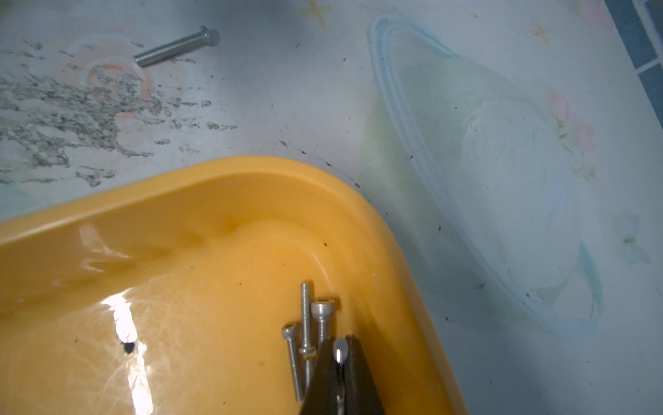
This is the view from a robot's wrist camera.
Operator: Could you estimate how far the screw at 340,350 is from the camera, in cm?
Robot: 8.6 centimetres
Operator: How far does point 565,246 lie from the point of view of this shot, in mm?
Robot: 189 millimetres
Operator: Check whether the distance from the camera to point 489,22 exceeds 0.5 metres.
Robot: no
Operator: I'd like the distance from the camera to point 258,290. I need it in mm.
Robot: 127 millimetres
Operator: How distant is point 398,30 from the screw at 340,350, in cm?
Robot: 21.5 centimetres
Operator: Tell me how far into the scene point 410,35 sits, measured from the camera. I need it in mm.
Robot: 188 millimetres
